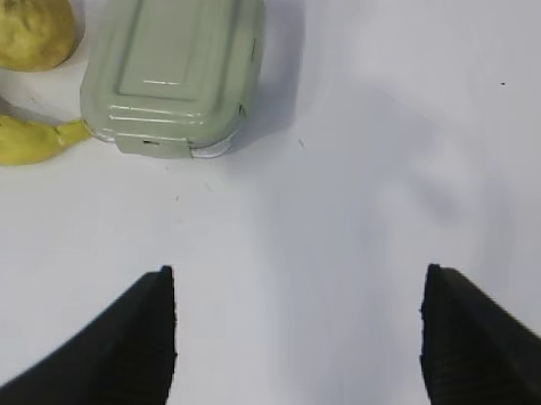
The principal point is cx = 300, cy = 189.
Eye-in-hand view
Compute the offset of the pear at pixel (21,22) from the fingertips (where they meet when closed) in the camera frame, x right, y down, z forward, in centimeters.
=> (-18.3, -13.6, 25.0)
